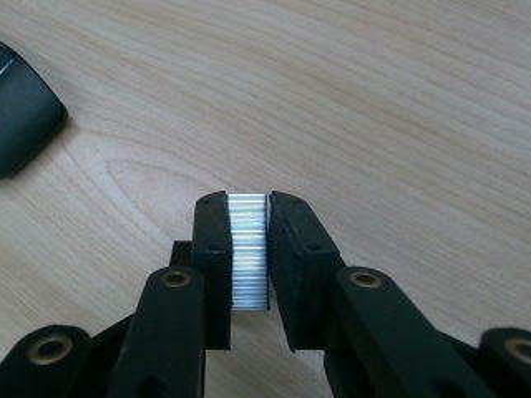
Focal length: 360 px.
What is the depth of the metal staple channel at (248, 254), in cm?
10.4
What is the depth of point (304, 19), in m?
0.163
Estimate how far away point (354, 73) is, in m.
0.151
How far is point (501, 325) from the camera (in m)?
0.111
